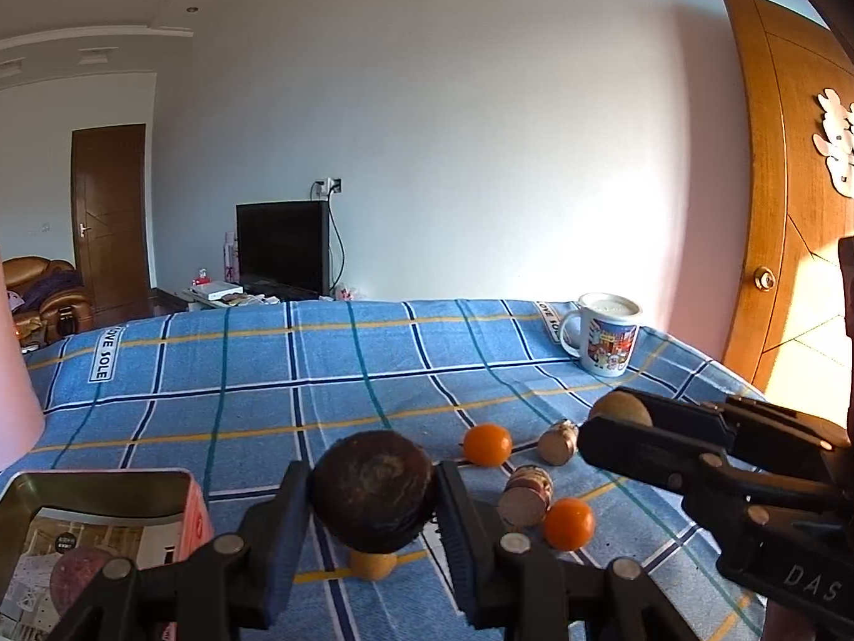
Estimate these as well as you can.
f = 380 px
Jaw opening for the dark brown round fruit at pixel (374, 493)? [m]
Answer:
around 0.037 metres
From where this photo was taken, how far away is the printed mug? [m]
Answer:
around 0.419 metres
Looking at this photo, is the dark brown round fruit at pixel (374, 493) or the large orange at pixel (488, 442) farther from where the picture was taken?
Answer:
the large orange
